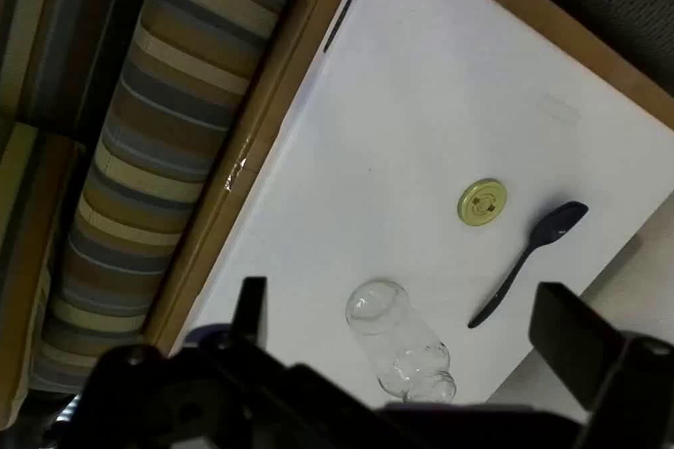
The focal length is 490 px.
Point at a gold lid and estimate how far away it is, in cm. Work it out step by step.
Position in the image: (484, 195)
Edges: (463, 221), (501, 183)
Size in the image = sqrt((501 - 463)^2 + (221 - 183)^2) = 54 px
Actual size: about 6.7 cm
Depth = focal length * actual size / size in the image = 490 * 6.7 / 54 = 60.8 cm
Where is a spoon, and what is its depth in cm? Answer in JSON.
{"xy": [556, 223], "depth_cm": 70.0}
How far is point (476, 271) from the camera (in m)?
0.722
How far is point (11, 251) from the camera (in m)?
0.573
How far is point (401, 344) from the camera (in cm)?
57.5
